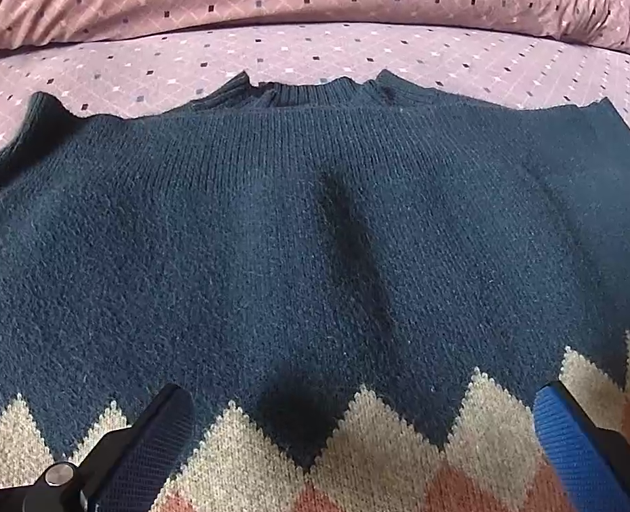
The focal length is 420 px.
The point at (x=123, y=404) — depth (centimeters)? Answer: 13.7 centimeters.
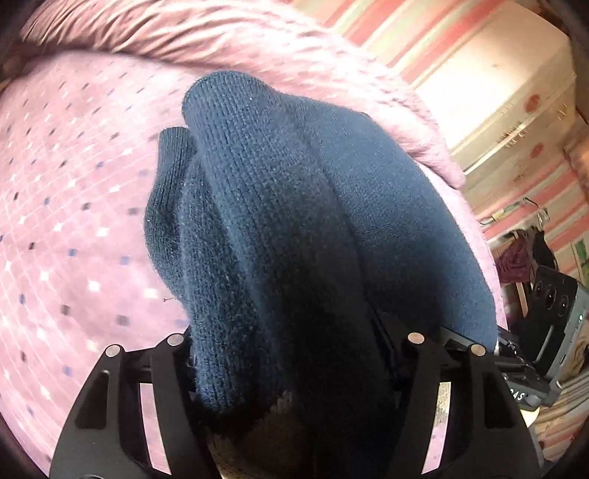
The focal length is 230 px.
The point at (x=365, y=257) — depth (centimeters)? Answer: 12.0 centimeters.
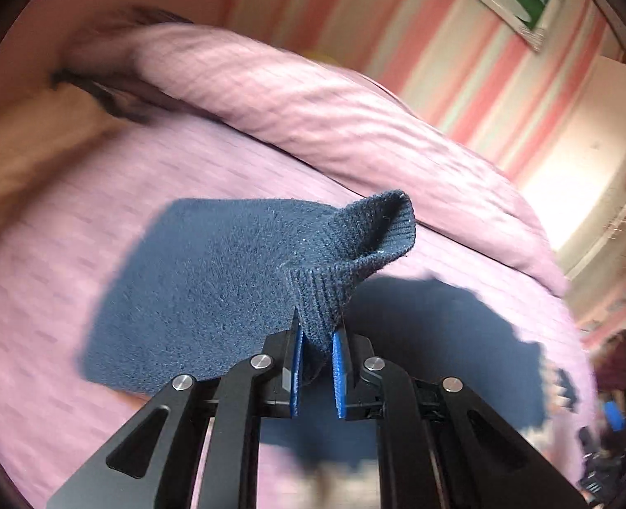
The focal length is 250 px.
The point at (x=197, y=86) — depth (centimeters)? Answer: 39.6 centimeters.
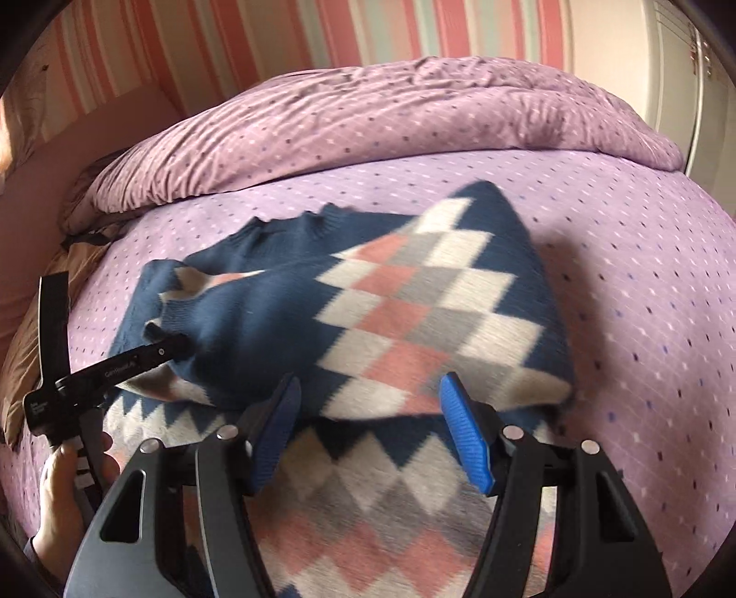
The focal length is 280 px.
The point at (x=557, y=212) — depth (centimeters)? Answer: 31.6 centimeters.
